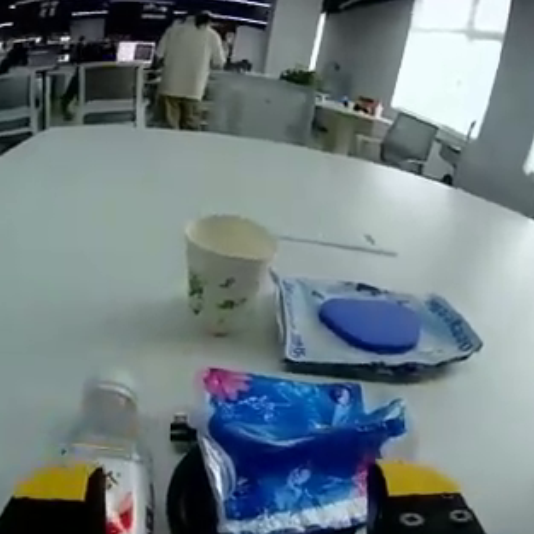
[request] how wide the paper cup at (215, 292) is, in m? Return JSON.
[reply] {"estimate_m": 0.058}
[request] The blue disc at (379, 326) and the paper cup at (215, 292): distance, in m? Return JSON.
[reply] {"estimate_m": 0.160}
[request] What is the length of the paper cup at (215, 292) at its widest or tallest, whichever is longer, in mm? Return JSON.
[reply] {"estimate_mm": 95}
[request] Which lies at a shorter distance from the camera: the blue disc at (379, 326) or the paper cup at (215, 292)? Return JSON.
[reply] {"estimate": "paper cup"}
